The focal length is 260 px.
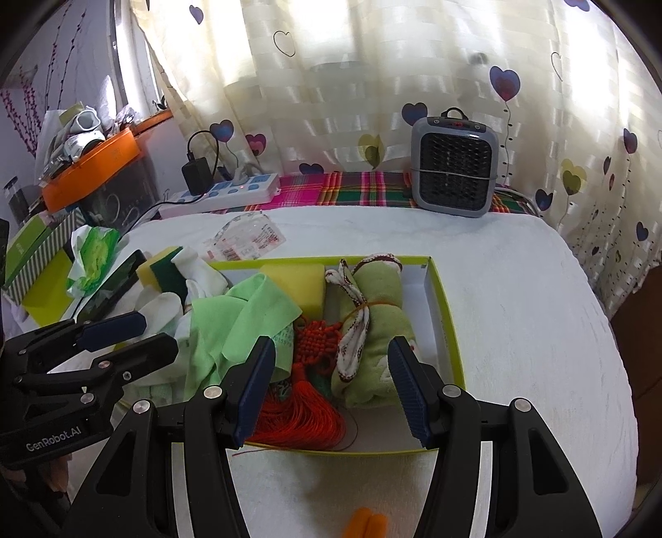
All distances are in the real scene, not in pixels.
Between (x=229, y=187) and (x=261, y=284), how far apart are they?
332 mm

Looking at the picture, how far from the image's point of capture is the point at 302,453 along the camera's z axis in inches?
4.28

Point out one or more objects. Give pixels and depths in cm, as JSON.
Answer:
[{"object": "red tassel knot", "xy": [314, 343], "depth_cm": 16.4}, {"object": "light green cloth", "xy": [240, 327], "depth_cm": 15.5}, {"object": "rolled green towel", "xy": [376, 327], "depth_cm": 14.9}, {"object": "grey heater", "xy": [453, 175], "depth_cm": 27.5}, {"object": "green-rimmed tray", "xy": [445, 314], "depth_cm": 16.3}]

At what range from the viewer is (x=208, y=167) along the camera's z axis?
1.366ft

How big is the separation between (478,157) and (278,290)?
0.276 m

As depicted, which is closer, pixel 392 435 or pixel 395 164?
pixel 392 435

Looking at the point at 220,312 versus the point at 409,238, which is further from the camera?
the point at 409,238

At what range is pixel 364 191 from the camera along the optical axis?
390 millimetres

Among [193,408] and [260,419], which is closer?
[193,408]

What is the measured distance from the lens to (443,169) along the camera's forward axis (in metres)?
0.277

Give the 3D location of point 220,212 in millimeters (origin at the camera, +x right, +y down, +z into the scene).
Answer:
(-189, -113, 406)

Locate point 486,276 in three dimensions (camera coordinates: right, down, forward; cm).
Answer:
(15.7, -0.1, 22.0)

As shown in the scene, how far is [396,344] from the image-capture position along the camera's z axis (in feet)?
0.349

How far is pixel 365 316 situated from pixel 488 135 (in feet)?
0.874

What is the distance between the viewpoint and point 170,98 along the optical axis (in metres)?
0.329

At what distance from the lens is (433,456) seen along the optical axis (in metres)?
0.122

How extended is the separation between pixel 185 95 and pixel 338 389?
500 mm

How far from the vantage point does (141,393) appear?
141 millimetres
